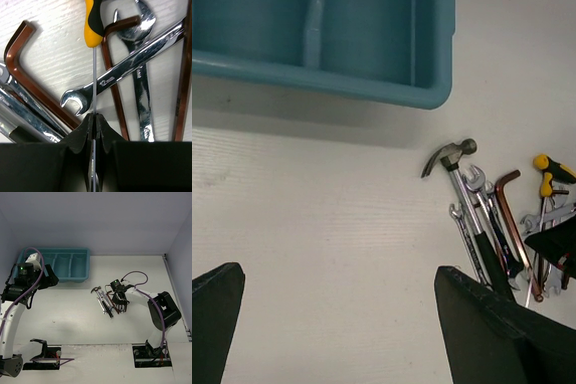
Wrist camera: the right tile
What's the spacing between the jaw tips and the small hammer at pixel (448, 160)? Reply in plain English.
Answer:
361 mm.
